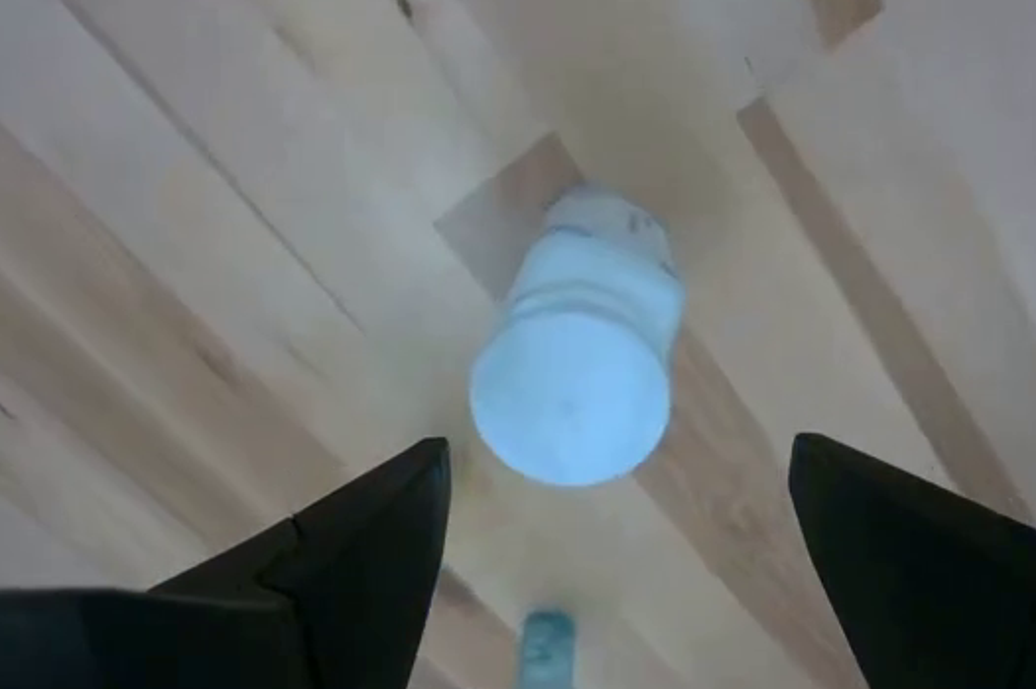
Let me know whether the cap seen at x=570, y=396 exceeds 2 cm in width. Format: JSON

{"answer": true}

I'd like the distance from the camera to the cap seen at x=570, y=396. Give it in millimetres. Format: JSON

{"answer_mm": 122}

